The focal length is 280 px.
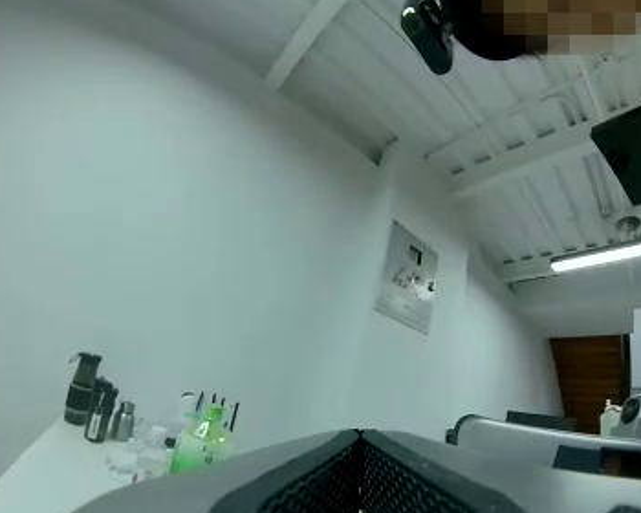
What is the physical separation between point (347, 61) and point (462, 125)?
3.038ft

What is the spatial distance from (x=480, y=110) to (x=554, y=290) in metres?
2.607

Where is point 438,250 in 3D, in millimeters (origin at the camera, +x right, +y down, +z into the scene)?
(831, -60, 1860)

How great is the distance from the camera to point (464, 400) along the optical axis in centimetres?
199.4

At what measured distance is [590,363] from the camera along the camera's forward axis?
285.4cm

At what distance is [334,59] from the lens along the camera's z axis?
1707 millimetres

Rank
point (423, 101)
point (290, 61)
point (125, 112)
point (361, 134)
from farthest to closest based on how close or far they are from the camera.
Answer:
point (361, 134), point (423, 101), point (290, 61), point (125, 112)

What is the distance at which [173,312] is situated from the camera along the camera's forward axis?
1.119 meters

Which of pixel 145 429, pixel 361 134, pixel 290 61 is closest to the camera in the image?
pixel 145 429

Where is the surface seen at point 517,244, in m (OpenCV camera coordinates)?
(2.140, -0.190, 2.614)

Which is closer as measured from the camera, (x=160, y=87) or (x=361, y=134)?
(x=160, y=87)

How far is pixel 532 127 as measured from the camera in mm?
1597

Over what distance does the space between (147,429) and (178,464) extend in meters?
0.685

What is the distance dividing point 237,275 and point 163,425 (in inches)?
28.86

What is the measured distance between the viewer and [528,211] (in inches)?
86.88

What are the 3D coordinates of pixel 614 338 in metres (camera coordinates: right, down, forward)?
(4.347, 1.064, 2.671)

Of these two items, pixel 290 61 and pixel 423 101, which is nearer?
pixel 290 61

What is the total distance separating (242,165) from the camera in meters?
1.479

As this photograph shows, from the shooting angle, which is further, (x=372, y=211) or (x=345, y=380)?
(x=372, y=211)

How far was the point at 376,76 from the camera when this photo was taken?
1.734 meters

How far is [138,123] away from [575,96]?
2535 millimetres

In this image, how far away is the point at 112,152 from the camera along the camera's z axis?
1.142 metres

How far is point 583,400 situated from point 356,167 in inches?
185.65
